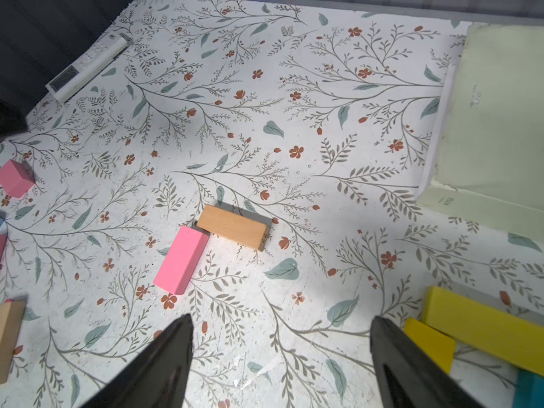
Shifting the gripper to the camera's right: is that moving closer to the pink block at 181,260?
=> no
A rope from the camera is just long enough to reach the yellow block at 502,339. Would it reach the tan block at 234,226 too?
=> no
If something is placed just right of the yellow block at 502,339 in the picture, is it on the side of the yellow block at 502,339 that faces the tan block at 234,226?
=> no
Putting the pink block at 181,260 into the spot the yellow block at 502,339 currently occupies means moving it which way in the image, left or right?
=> right
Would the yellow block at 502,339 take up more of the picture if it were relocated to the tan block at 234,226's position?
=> no
